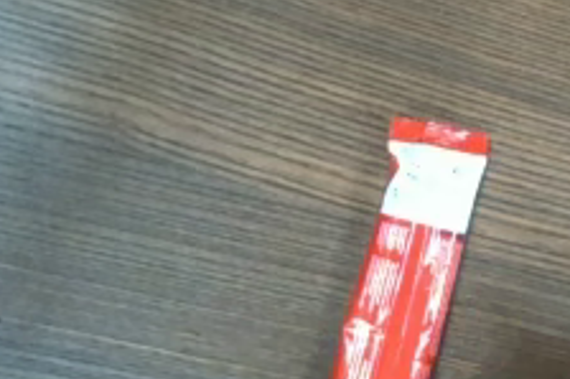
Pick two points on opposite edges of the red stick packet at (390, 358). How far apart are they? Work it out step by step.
Physical size ≈ 2.8 cm
Opposite edges: (340, 346), (431, 368)
Size in the image = sqrt((431 - 340)^2 + (368 - 346)^2) = 94 px
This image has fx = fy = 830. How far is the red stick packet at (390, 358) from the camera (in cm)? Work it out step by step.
Depth = focal length * physical size / size in the image = 830 * 2.8 / 94 = 24.7 cm
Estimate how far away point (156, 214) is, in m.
0.25
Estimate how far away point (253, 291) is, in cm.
25.1
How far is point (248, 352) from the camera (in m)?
0.25
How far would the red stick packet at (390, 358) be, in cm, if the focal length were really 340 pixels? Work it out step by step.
Depth = focal length * physical size / size in the image = 340 * 2.8 / 94 = 10.1 cm
